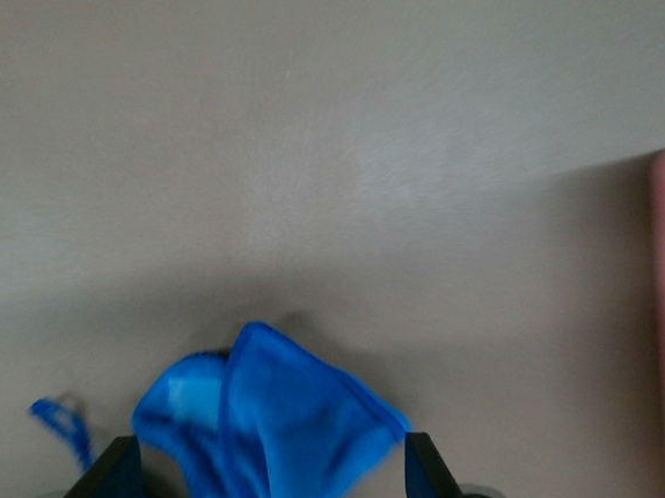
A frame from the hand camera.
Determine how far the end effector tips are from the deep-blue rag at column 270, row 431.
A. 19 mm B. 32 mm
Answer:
B.
